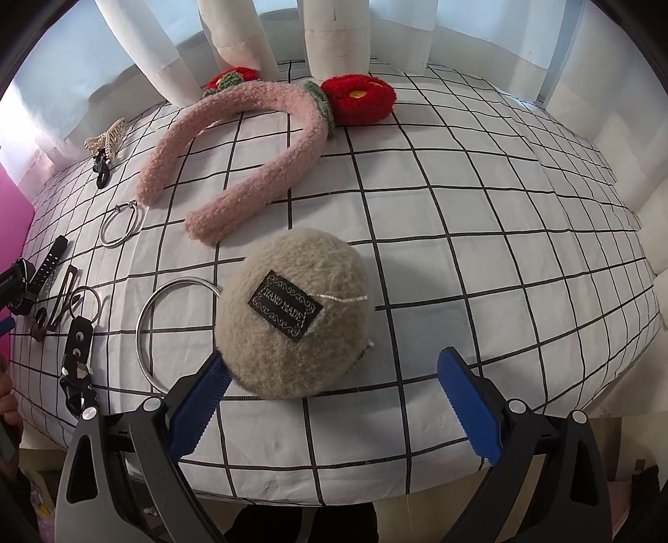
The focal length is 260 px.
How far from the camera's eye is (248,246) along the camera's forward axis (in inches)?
5.76

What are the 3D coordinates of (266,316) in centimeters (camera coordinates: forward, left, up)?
(8.9, 2.5, -1.1)

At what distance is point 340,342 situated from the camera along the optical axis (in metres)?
0.091

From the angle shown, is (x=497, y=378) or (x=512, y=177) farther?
(x=512, y=177)

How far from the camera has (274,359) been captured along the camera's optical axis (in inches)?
3.41

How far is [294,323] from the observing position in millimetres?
88

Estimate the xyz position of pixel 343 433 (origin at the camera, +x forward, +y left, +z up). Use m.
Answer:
(0.110, -0.004, -0.072)

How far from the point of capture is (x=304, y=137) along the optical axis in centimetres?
14.3

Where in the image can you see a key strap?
(79, 359)

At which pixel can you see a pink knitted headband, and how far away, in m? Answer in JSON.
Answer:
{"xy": [250, 158], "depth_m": 0.174}

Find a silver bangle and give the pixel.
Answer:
(166, 326)

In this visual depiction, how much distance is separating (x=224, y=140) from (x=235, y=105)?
1.66 inches

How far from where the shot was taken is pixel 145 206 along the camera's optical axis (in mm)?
164

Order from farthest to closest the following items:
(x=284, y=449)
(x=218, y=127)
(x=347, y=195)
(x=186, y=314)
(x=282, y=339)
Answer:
(x=218, y=127) > (x=347, y=195) > (x=186, y=314) > (x=284, y=449) > (x=282, y=339)

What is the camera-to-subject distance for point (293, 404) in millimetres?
116

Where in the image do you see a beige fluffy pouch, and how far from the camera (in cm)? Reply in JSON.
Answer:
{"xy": [292, 313], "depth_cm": 8.9}

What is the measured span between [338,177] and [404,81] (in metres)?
0.191

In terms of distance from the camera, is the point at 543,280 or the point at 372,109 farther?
the point at 372,109

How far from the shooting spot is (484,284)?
13.5cm

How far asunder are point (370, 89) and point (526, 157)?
0.532 ft

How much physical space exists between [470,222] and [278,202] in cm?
12.7
